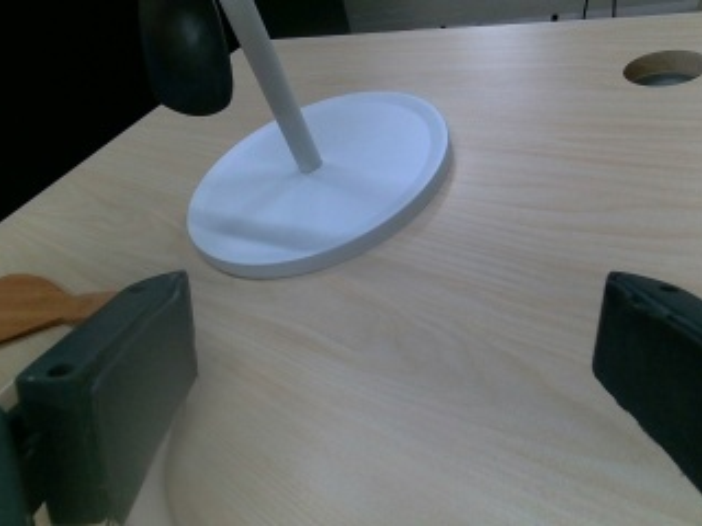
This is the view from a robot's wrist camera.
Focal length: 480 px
The depth of the spot at pixel <99, 163> is 20.8 inches.
The segment joining the spot at pixel <652, 106> and the spot at pixel <700, 272> has a length of 5.5 inches.
The distance between the lens and the spot at pixel <170, 235> is 14.7 inches.
Comparing the spot at pixel <391, 369> and the spot at pixel <652, 106>, the more distant object is the spot at pixel <652, 106>.
